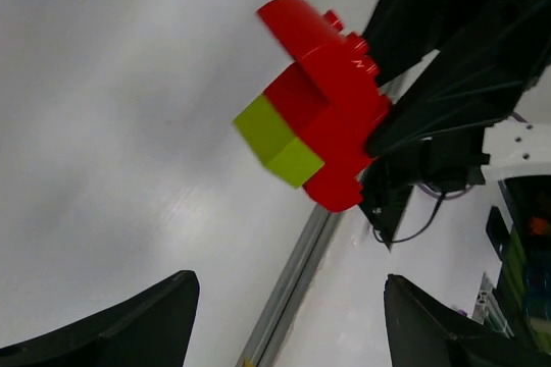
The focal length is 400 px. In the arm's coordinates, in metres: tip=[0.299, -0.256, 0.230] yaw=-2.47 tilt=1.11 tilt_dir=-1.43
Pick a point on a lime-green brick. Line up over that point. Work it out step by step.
Lime-green brick: pixel (273, 142)
Where the gripper would land: (88, 257)
Offset right in the image ≈ 0.013 m
Offset up in the image ≈ 0.058 m
Image right, in the arm's axes = (cos(yaw), sin(yaw)) = (cos(-2.47), sin(-2.47)) = (-0.783, -0.622)
Image up, in the arm's axes = (-sin(yaw), cos(yaw)) = (0.622, -0.783)
Move = offset right × image right + offset up × image up = 0.013 × (-0.783, -0.622) + 0.058 × (0.622, -0.783) = (0.026, -0.054) m
New position = tip + move = (0.299, -0.256) + (0.026, -0.054) = (0.325, -0.310) m
Distance to move = √(0.026² + (-0.054)²) = 0.060 m
Lined up before the move (within 0.02 m)? 0.060 ≥ 0.02, so no
